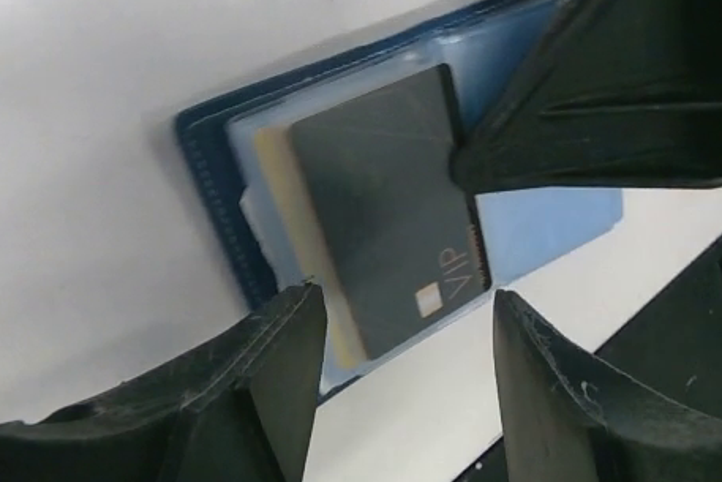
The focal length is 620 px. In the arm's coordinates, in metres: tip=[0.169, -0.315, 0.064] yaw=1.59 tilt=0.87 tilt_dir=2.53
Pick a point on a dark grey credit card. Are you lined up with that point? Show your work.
Dark grey credit card: at (398, 226)
Spot straight below the gripper: (326, 255)
Error right in the picture ≈ 0.025 m
Error up in the picture ≈ 0.006 m
Picture right, in the arm's axes = (cos(yaw), sin(yaw)) = (cos(1.59), sin(1.59)) = (-0.019, 1.000)
Picture up, in the arm's axes = (-sin(yaw), cos(yaw)) = (-1.000, -0.019)
Move = error right × picture right + error up × picture up = 0.025 × (-0.019, 1.000) + 0.006 × (-1.000, -0.019) = (-0.006, 0.025) m
Target = tip + move = (0.169, -0.315) + (-0.006, 0.025) = (0.163, -0.290) m
Distance to move = √((-0.006)² + 0.025²) = 0.026 m
Lined up (within 0.02 m)? 0.026 ≥ 0.02, so no
